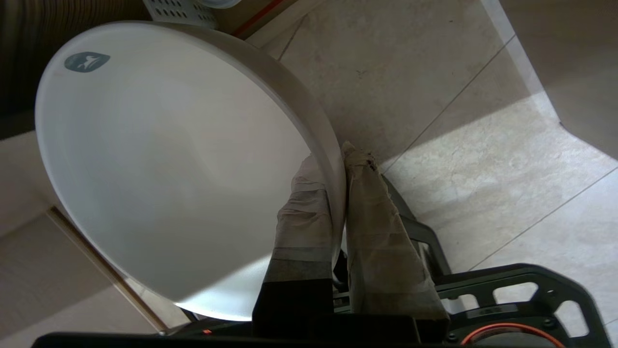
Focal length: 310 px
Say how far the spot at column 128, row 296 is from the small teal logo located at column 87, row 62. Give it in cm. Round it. 121 centimetres.
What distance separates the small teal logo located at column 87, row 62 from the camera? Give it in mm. 87 millimetres.
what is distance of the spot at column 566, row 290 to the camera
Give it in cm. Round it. 26 centimetres.
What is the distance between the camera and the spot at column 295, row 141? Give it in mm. 113 millimetres.
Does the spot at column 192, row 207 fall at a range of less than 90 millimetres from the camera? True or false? False.
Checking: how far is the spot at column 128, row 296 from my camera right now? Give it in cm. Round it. 106 centimetres.
